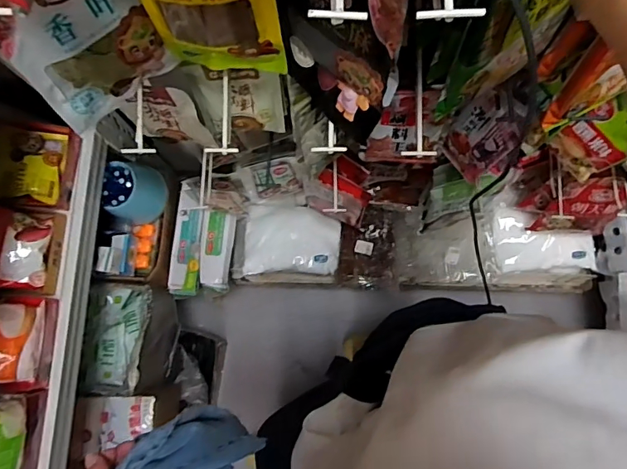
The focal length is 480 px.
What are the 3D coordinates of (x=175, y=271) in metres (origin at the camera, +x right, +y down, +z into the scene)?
(-0.320, 0.086, 1.112)

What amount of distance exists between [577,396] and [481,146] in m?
0.526

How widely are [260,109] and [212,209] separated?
0.428 meters

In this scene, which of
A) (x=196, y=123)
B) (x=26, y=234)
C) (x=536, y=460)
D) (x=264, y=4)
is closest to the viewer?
(x=536, y=460)

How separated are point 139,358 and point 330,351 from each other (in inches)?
21.16

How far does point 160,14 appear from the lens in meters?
0.479

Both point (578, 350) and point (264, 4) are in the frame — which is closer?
point (578, 350)

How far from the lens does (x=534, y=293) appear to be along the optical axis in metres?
1.225

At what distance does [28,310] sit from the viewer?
0.820 metres

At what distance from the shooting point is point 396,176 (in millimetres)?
1003

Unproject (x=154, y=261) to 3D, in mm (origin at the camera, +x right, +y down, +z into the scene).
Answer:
(-363, 62, 1096)

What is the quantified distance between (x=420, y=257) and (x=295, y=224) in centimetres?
31.3

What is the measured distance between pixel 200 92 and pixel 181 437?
0.463 m

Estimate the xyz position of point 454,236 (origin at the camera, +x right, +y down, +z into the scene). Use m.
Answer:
(0.321, 0.005, 1.078)

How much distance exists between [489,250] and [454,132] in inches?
20.58

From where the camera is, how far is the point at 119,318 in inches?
44.48

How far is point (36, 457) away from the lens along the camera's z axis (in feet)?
2.610

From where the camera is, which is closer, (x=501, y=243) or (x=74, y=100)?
(x=74, y=100)

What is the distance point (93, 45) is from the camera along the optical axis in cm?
48.9

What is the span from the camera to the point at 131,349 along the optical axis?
1075 millimetres

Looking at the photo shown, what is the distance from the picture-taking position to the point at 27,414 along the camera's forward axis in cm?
77.5

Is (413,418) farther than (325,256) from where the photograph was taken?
No

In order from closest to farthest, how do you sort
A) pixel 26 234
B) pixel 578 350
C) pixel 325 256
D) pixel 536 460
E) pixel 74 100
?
pixel 536 460, pixel 578 350, pixel 74 100, pixel 26 234, pixel 325 256
